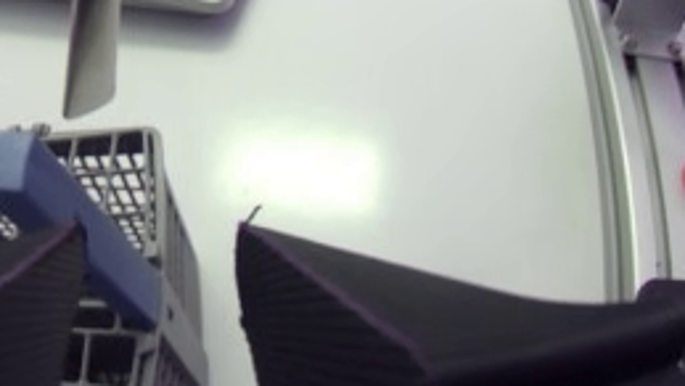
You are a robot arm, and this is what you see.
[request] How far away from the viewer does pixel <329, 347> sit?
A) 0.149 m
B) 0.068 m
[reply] B)
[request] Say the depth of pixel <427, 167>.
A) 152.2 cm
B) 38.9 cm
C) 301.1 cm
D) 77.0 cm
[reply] B)
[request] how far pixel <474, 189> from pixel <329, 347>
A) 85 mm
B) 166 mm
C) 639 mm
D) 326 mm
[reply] D)
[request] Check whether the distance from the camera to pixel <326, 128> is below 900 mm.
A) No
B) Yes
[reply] B)
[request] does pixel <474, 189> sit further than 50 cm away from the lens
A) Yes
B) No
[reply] B)
